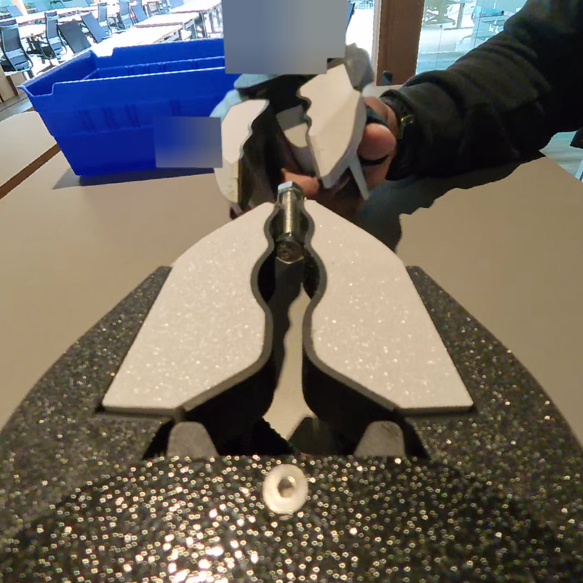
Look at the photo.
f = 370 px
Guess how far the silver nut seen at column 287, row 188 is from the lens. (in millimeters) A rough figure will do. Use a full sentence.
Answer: The silver nut seen at column 287, row 188 lies at roughly 135 mm from the camera.
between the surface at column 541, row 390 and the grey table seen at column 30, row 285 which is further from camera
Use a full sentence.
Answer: Seen from the camera, of the surface at column 541, row 390 and the grey table seen at column 30, row 285 the further one is the grey table seen at column 30, row 285.
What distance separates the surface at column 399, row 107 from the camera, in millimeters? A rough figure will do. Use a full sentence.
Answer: The camera is separated from the surface at column 399, row 107 by 291 mm.
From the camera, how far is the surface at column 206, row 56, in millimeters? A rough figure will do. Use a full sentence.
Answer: The surface at column 206, row 56 appears at a camera distance of 490 mm.
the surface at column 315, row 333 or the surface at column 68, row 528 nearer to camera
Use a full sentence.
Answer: Between the surface at column 315, row 333 and the surface at column 68, row 528, the one more in the foreground is the surface at column 68, row 528.
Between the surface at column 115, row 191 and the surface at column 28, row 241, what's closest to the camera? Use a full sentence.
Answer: Of the surface at column 115, row 191 and the surface at column 28, row 241, the lower depth value goes to the surface at column 28, row 241.
